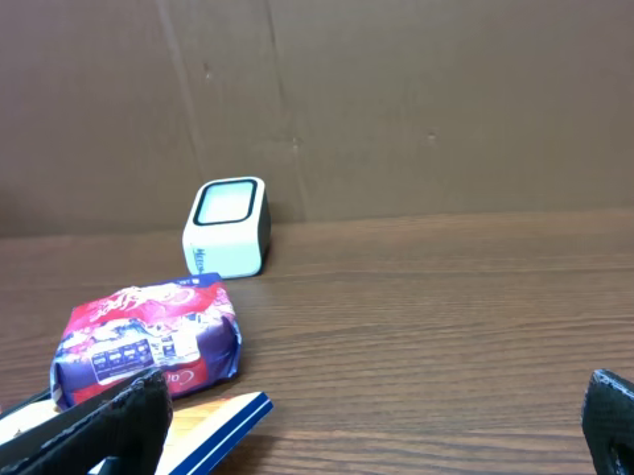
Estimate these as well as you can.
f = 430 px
[INFO] sideways offset of the snack bag @ column 161, row 325 from fingertips: left 6.4 in
